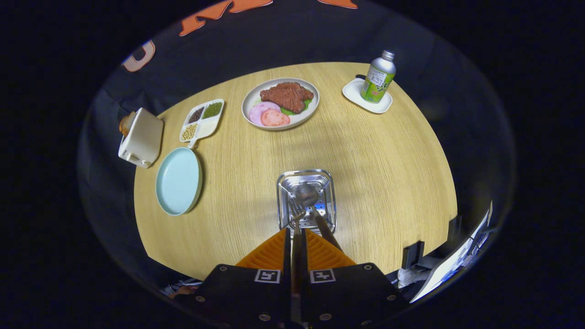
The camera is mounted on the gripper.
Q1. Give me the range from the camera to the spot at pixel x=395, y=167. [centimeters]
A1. 29.7 cm

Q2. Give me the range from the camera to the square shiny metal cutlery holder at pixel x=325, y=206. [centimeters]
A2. 28.9 cm

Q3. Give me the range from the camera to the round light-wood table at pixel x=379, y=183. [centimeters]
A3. 29.2 cm

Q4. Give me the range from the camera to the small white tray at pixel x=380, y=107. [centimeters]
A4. 35.4 cm

